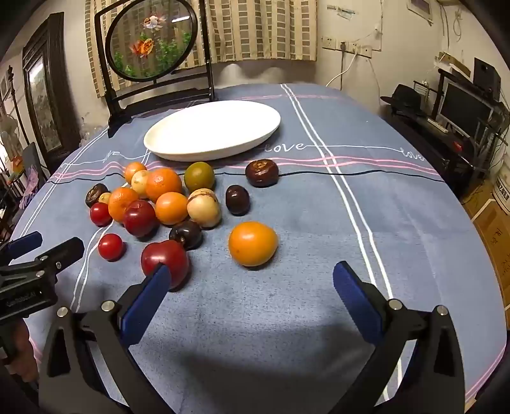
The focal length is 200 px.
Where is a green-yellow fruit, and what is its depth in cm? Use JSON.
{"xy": [199, 175], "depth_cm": 21.8}
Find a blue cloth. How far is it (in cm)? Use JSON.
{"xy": [268, 339], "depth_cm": 11.8}
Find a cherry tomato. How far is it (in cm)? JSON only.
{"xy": [110, 247], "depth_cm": 16.1}
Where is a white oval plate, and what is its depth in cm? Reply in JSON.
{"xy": [216, 130], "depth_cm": 36.1}
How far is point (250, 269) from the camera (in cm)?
16.2
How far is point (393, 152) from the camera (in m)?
0.262
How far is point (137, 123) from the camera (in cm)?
46.3
